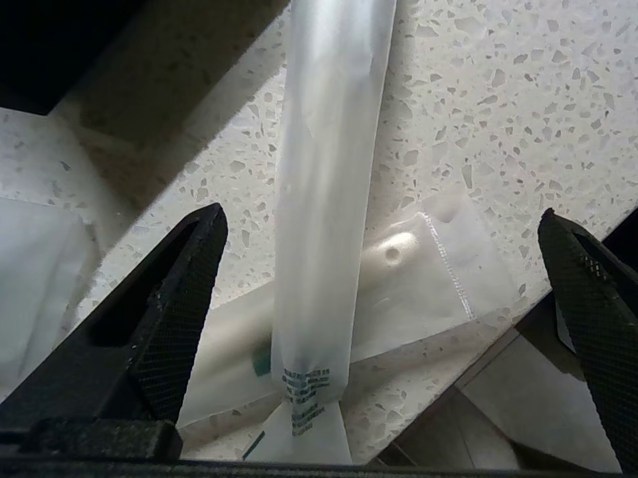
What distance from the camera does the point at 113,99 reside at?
0.524 ft

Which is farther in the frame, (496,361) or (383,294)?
(496,361)

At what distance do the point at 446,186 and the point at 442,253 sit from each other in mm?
23

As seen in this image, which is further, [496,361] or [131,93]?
[496,361]

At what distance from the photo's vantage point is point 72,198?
0.539ft

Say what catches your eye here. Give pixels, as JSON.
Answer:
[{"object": "flat clear packet", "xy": [427, 265]}, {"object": "long clear-wrapped stick", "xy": [321, 166]}]

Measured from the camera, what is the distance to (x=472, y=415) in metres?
0.955

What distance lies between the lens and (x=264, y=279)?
0.157 meters

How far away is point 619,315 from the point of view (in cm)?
7.8

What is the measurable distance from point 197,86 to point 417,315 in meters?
0.111

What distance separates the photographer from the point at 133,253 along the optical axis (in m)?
0.163

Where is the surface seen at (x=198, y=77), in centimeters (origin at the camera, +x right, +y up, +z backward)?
(-4.2, 5.6, -15.5)

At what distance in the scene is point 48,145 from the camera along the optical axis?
164mm

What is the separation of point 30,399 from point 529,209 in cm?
14.1

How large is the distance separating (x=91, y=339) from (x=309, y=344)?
0.063 m

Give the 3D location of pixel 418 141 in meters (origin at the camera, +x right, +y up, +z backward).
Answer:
(0.034, 0.033, -0.146)

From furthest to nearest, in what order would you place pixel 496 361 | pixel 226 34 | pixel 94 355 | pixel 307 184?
pixel 496 361, pixel 226 34, pixel 307 184, pixel 94 355

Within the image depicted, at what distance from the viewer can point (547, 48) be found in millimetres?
138
